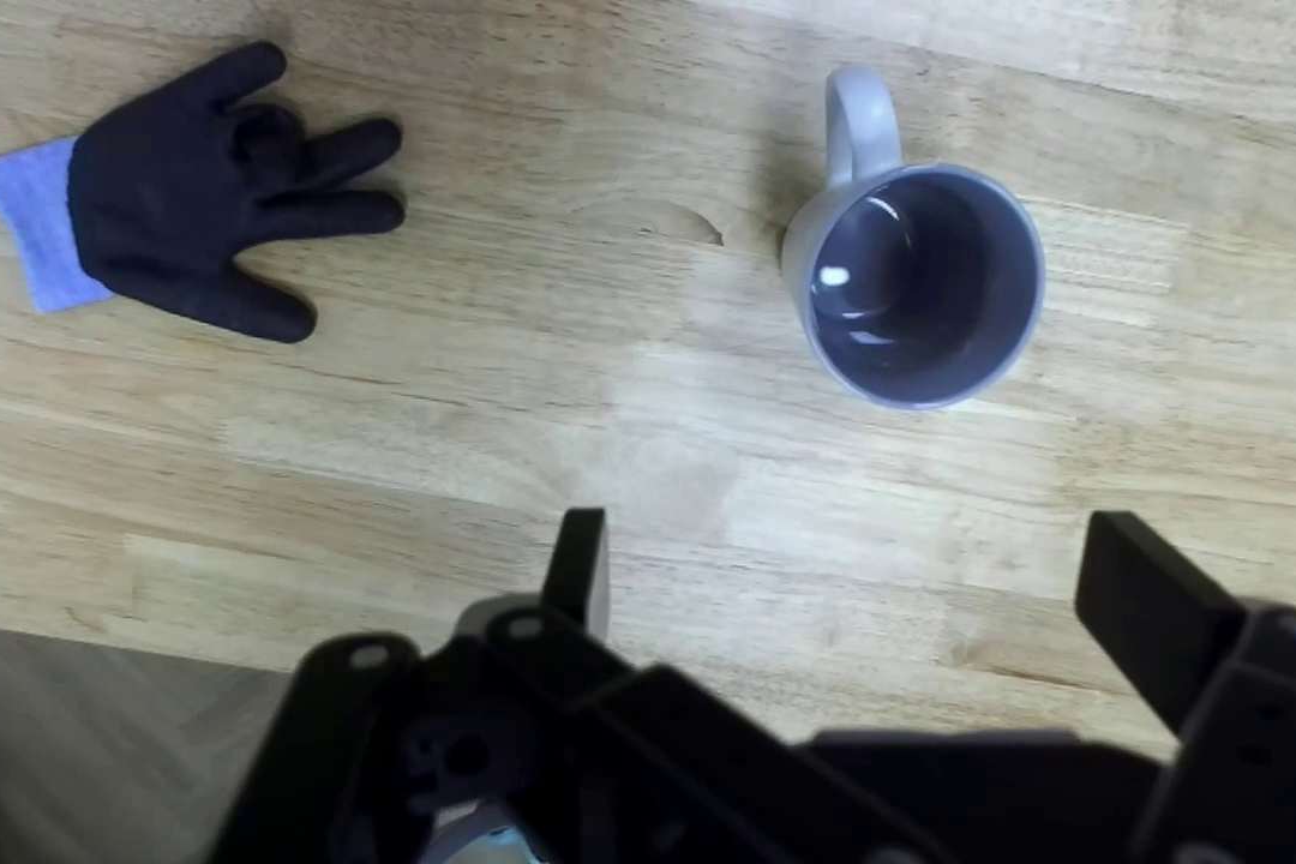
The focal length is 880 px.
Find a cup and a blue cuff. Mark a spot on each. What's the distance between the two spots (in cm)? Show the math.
Cup: at (925, 289), depth ≈ 40.4 cm
Blue cuff: at (46, 225), depth ≈ 41.2 cm
Offset across the image ≈ 41.0 cm
Depth offset = 41.2 - 40.4 = 0.8 cm
Distance = √(offset across the image² + depth offset²) = √(41.0² + 0.8²) = 41.0 cm
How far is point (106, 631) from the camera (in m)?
0.48
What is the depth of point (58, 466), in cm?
45.5
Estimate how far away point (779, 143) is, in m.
0.41
